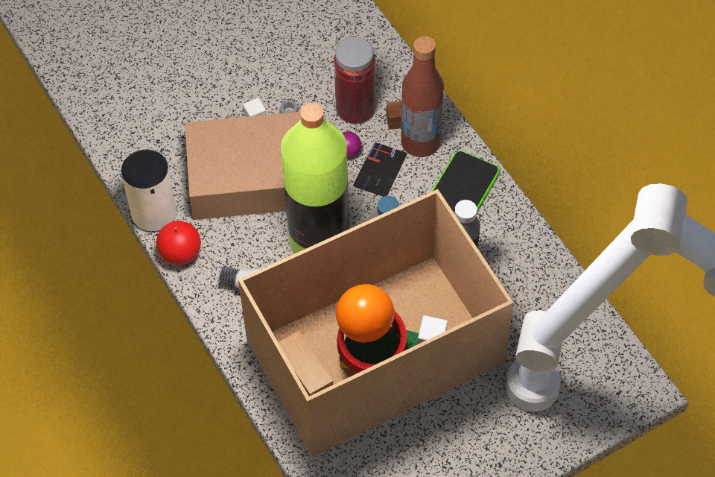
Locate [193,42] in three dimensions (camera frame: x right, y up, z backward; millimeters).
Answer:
(-258, 308, -2564)

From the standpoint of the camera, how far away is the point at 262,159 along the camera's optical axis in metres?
2.37

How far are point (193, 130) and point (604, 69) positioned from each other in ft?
4.28

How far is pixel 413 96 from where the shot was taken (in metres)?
2.33

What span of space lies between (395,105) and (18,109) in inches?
47.74

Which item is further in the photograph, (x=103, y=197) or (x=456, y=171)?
(x=103, y=197)

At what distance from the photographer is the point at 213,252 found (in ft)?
7.74

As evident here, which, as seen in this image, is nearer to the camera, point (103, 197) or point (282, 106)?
point (282, 106)

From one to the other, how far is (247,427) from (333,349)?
783 millimetres

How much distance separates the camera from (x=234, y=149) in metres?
2.38

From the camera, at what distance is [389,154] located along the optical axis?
8.025 feet

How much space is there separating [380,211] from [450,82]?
1235 millimetres

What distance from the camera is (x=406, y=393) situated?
2.18m

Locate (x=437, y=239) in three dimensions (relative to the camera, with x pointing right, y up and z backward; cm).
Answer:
(11.2, -0.2, -229.2)

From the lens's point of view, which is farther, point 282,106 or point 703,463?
point 703,463

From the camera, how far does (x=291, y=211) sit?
88.80 inches

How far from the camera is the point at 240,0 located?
260.7 cm

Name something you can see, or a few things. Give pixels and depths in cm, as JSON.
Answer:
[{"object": "box", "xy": [237, 165], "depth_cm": 236.3}]
